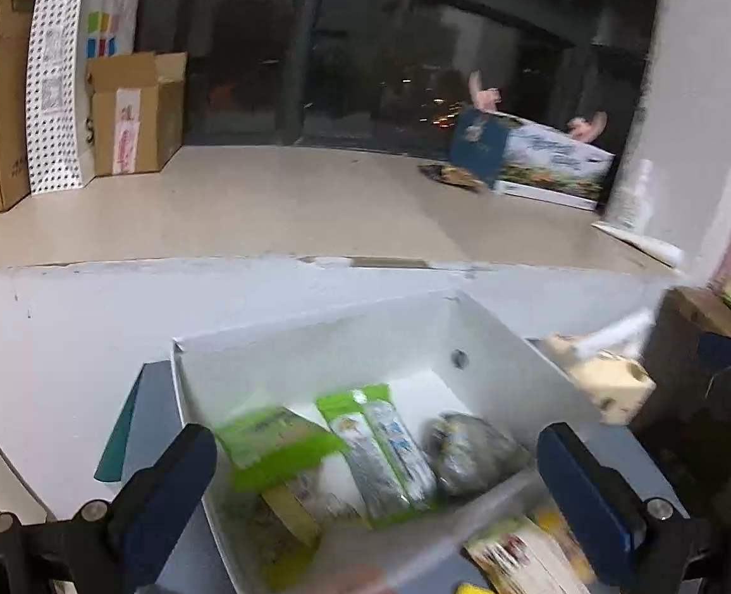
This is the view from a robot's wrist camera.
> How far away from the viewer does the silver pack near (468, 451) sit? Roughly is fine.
31 cm.
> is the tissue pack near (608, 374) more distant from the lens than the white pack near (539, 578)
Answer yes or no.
Yes.
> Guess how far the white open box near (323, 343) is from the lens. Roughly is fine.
34 cm.
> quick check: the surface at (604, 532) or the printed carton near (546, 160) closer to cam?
The surface at (604, 532).
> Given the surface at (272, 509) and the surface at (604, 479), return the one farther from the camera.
The surface at (272, 509).
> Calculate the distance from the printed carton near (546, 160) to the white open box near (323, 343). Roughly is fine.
64 cm.
